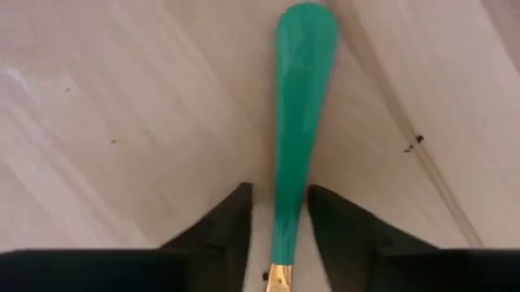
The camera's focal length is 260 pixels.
The Euclidean distance from the gripper fingertips to the green-handled utensil at x=296, y=122 is 4.4 centimetres.
